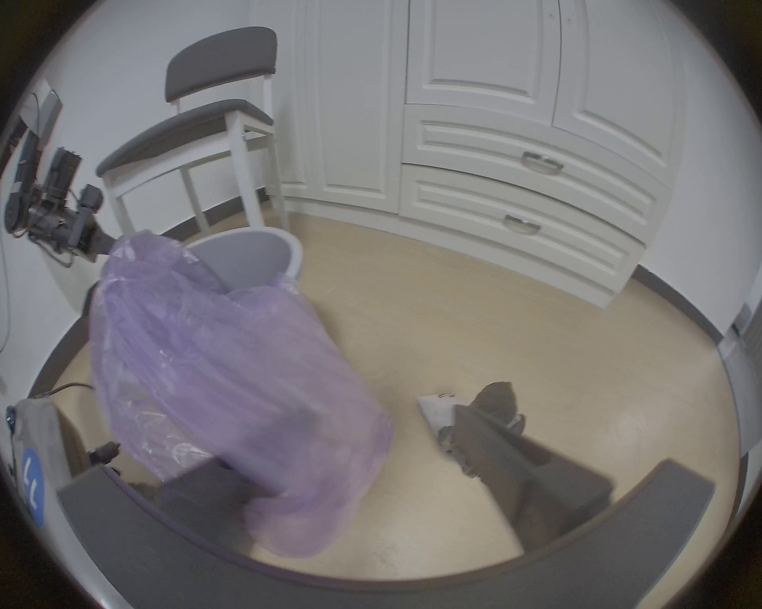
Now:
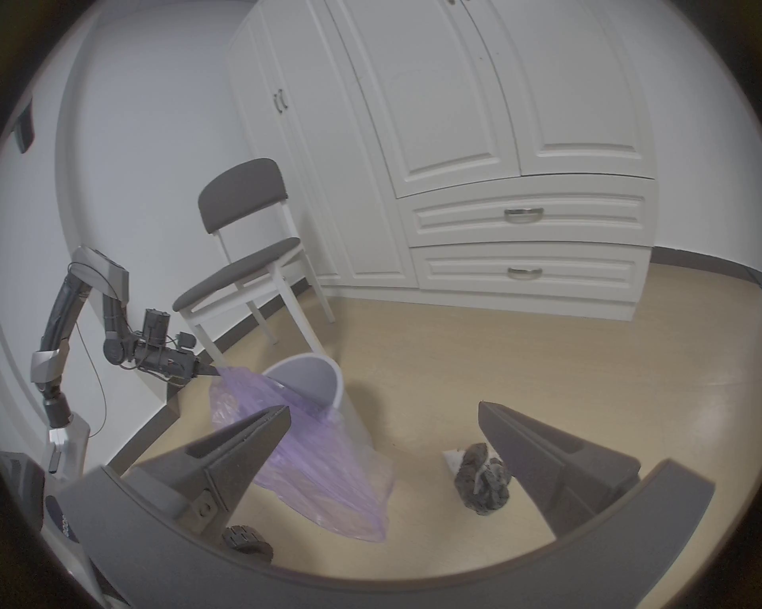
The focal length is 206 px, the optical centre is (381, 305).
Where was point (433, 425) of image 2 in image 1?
[403, 364]
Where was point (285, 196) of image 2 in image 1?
[271, 71]
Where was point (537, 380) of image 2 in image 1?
[519, 335]
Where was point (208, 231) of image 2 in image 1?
[167, 99]
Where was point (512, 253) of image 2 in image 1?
[515, 200]
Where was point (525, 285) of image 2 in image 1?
[517, 239]
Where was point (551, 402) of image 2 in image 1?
[533, 360]
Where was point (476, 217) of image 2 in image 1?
[490, 148]
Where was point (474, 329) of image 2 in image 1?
[452, 270]
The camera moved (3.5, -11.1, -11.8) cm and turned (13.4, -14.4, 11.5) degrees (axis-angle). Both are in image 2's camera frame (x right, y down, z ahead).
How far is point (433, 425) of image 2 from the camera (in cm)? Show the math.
In image 1: (403, 364)
Lens distortion: too large to triangulate
Depth ≈ 43.1 cm
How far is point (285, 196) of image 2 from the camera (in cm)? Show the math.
In image 1: (271, 71)
Lens distortion: too large to triangulate
Depth ≈ 70.1 cm
